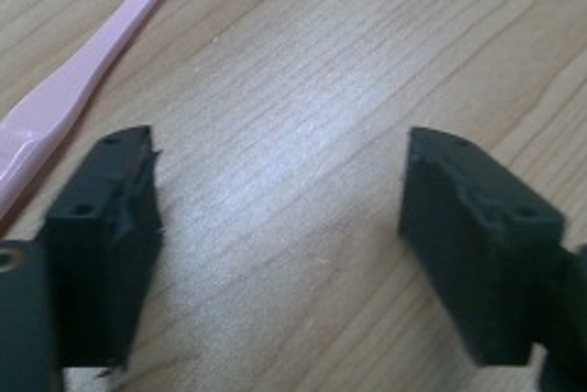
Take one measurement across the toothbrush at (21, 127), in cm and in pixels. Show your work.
True size ≈ 1.3 cm
Endpoints: (6, 115), (50, 150)
Size in pixels = sqrt((50 - 6)^2 + (150 - 115)^2) = 56 px
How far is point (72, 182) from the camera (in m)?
0.080
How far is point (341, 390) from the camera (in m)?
0.098
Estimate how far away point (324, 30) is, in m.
0.134
